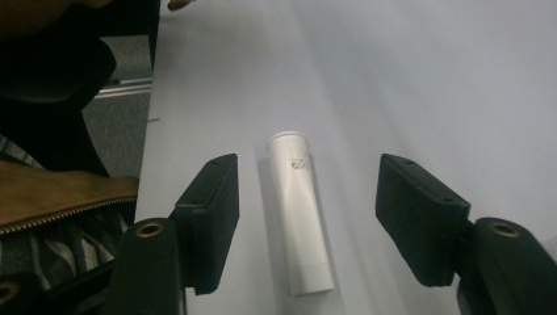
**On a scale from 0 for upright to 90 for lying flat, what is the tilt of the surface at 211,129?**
90 degrees

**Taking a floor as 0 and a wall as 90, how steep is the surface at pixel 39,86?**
8 degrees

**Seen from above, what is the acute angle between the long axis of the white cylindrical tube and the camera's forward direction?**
9 degrees

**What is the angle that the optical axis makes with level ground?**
57 degrees

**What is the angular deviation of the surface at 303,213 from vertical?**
84 degrees

